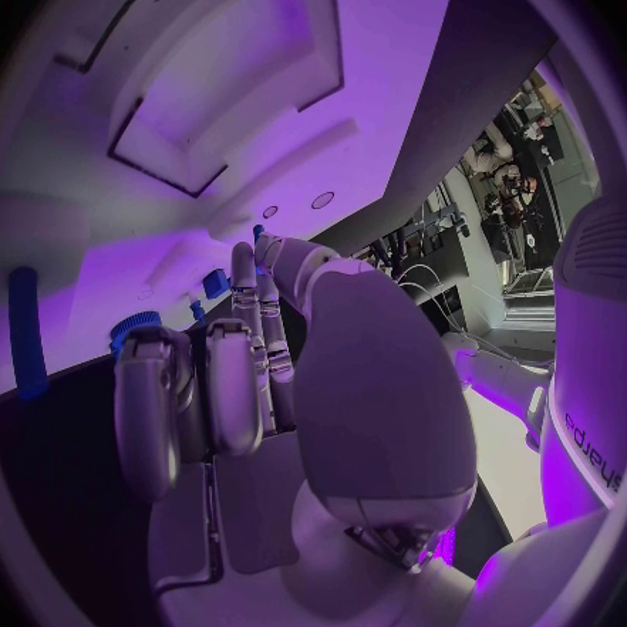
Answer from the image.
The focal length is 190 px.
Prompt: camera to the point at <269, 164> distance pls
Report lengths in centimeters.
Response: 9.7 centimeters

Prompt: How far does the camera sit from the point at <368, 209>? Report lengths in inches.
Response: 11.0 inches

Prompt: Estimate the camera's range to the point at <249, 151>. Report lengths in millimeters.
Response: 63 millimeters

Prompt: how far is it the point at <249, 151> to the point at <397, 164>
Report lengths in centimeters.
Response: 18.3 centimeters

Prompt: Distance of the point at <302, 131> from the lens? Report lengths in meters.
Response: 0.084 meters

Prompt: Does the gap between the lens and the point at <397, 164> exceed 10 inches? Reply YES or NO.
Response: NO

